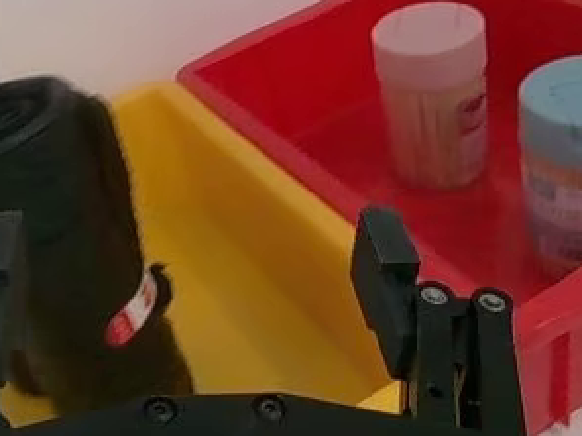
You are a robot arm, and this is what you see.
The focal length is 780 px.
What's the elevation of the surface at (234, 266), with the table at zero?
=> Its height is 0.0 cm.
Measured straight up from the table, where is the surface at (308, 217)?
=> Its height is 7.0 cm.
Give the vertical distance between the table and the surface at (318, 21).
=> It's 6.6 cm up.
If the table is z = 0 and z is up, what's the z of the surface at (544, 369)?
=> It's 3.5 cm up.
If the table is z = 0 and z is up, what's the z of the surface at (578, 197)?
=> Its height is 5.0 cm.
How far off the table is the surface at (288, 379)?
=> It's 0.0 cm up.
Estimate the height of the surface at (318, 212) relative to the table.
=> Its height is 7.0 cm.
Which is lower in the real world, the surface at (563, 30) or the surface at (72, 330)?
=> It's the surface at (563, 30).
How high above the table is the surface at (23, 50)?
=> It's 8.3 cm up.
